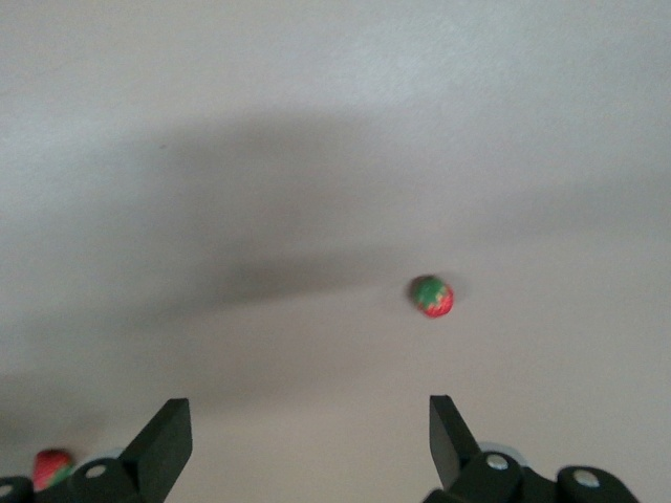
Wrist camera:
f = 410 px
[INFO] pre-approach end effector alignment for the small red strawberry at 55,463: Left 10.4 inches, down 6.7 inches
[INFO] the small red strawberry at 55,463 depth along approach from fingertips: 8.4 inches
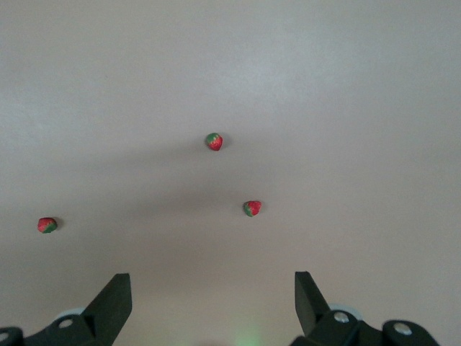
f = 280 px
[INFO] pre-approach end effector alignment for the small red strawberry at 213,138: Left 0.9 inches, up 3.3 inches
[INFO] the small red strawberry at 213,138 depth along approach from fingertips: 15.3 inches
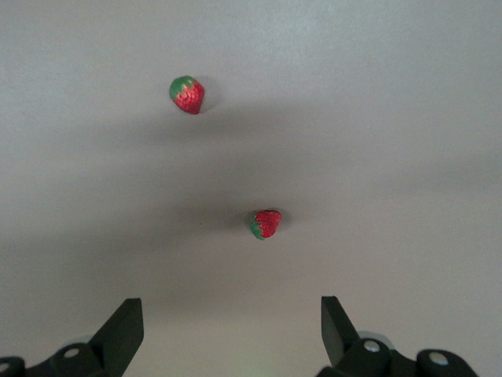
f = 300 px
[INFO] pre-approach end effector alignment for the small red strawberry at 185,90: Left 2.0 inches, up 5.4 inches
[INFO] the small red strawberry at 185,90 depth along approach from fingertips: 5.4 inches
